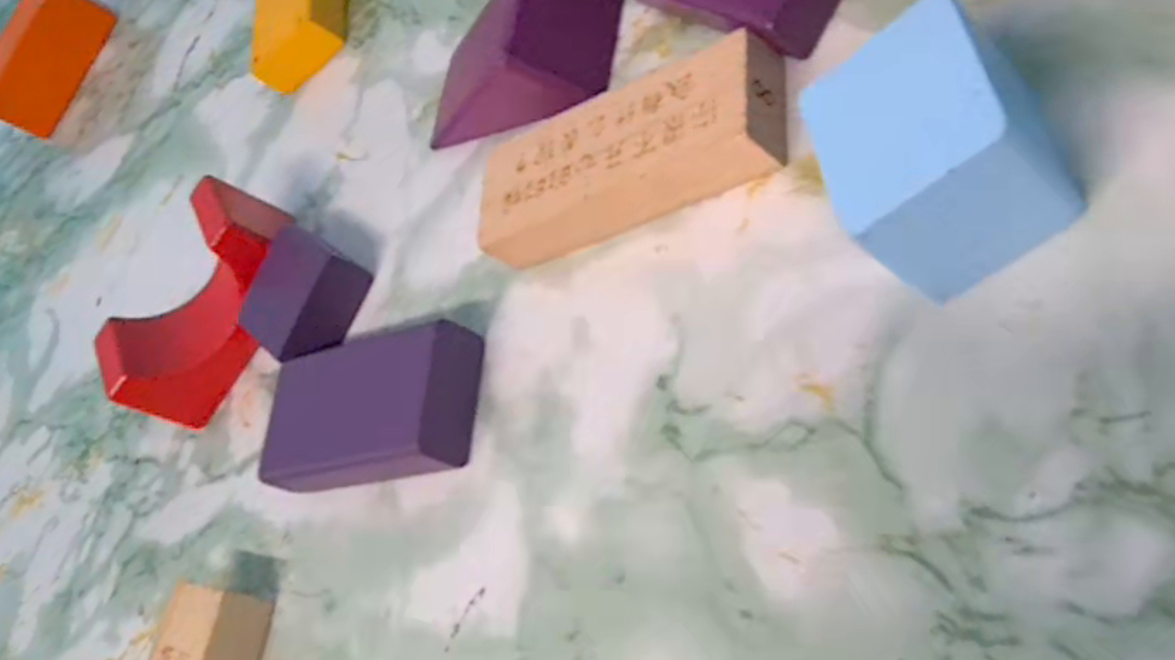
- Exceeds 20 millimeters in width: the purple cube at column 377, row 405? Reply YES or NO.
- YES
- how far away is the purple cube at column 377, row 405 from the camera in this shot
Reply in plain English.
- The distance between the lens and the purple cube at column 377, row 405 is 254 millimeters.
